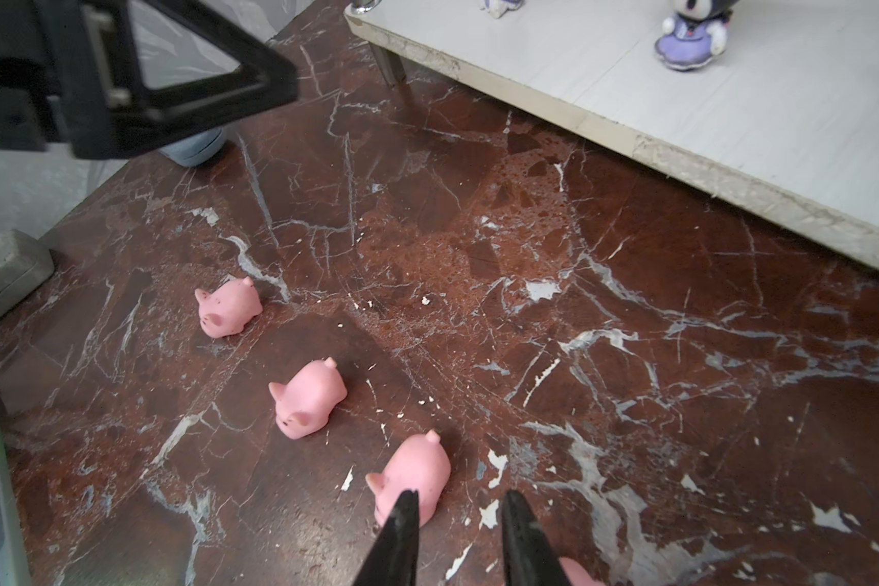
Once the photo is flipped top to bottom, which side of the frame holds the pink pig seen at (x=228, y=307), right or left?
Left.
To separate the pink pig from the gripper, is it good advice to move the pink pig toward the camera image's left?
Yes.
